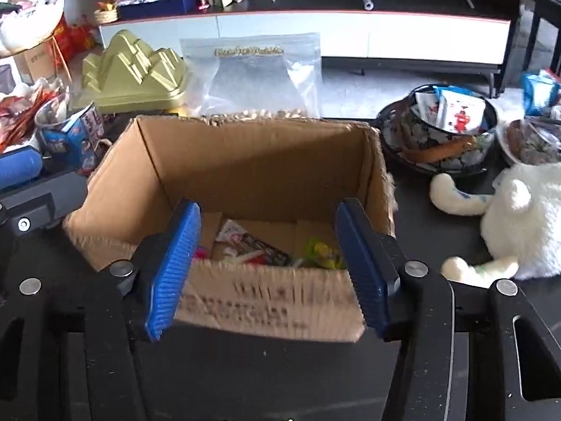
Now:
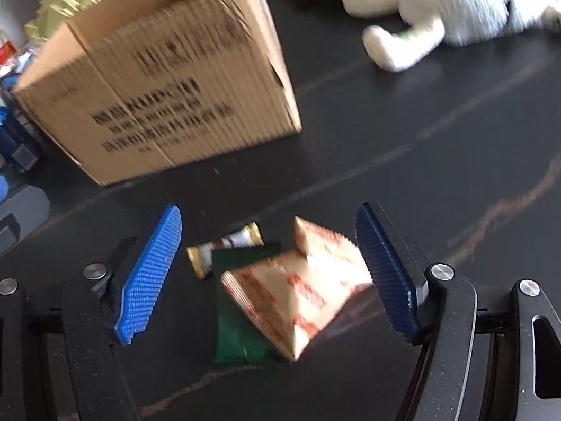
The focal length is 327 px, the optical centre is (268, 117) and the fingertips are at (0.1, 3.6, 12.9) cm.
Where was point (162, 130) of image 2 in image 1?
[228, 317]
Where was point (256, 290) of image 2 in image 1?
out of view
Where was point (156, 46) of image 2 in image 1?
[265, 287]
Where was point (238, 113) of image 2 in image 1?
[311, 329]
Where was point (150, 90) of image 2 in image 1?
[235, 301]
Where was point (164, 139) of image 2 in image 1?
[224, 320]
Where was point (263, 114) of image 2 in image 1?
[332, 332]
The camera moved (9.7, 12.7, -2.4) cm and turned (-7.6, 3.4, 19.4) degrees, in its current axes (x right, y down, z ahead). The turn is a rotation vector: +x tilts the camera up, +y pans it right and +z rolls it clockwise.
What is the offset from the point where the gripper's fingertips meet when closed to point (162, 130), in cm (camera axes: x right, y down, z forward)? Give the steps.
Same point in image 1: (228, 317)
Lens distortion: too large to triangulate
Depth ~ 27.7 cm
Right of the camera ~ -9.3 cm
Down from the camera ~ 1.1 cm
From the fingertips = (right, down, depth) - fingertips = (-9.3, 1.1, 27.7) - (0.1, 3.6, 12.9) = (-9.4, -2.5, 14.8) cm
Is that point where the fingertips would close? no
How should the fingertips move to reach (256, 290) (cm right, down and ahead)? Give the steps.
Same point in image 1: out of view, so can't triangulate
Depth ~ 17.3 cm
Right of the camera ~ -0.7 cm
Down from the camera ~ 10.1 cm
From the fingertips = (right, down, depth) - fingertips = (-0.7, 10.1, 17.3) - (0.1, 3.6, 12.9) = (-0.8, 6.5, 4.4) cm
Is that point where the fingertips would close? no
